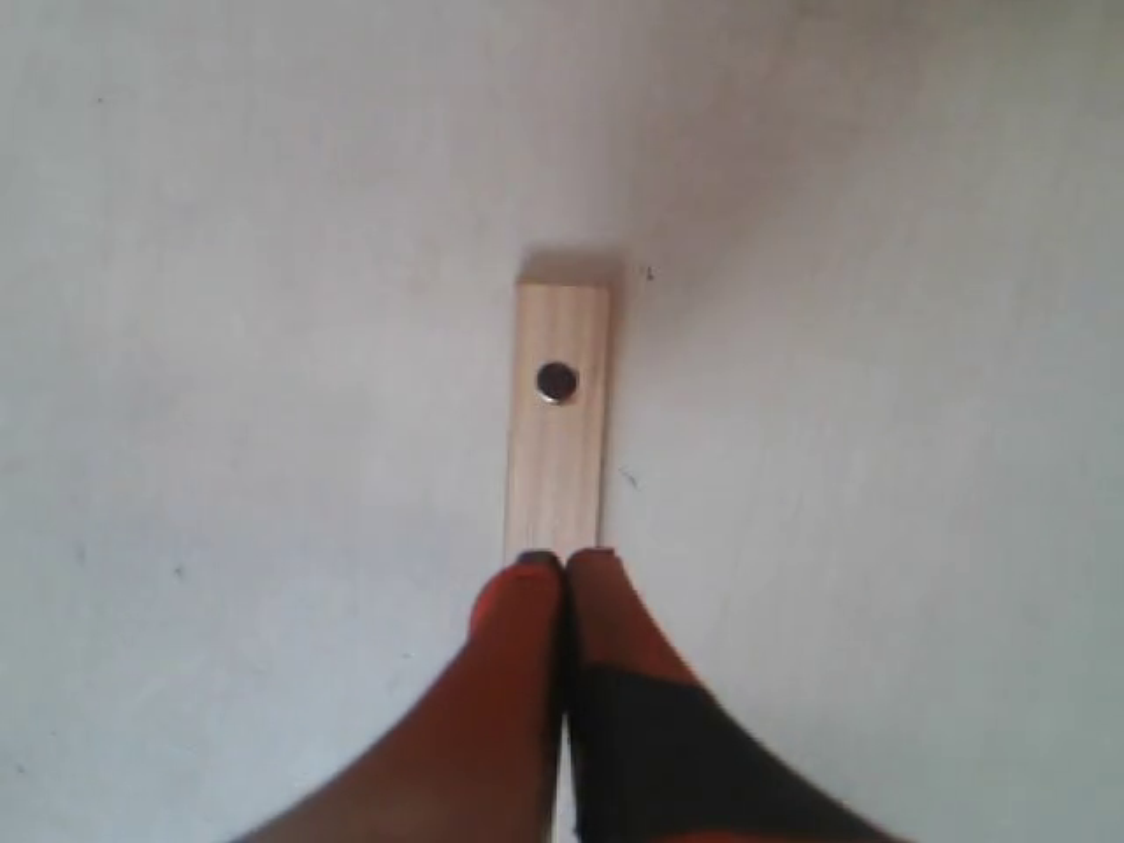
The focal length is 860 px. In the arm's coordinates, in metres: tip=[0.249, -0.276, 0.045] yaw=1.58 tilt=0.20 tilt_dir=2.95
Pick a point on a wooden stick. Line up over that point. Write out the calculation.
Wooden stick: pixel (555, 443)
Spot straight below the gripper: (557, 506)
Gap right in the picture ≈ -0.001 m
Gap up in the picture ≈ 0.012 m
Picture right, in the arm's axes = (cos(yaw), sin(yaw)) = (cos(1.58), sin(1.58)) = (-0.009, 1.000)
Picture up, in the arm's axes = (-sin(yaw), cos(yaw)) = (-1.000, -0.009)
Move = gap right × picture right + gap up × picture up = -0.001 × (-0.009, 1.000) + 0.012 × (-1.000, -0.009) = (-0.012, -0.001) m
Goal = tip + move = (0.249, -0.276) + (-0.012, -0.001) = (0.237, -0.277) m
Length of the move = √((-0.012)² + (-0.001)²) = 0.012 m
Already lined up (within 0.02 m)? 0.012 < 0.02, so yes
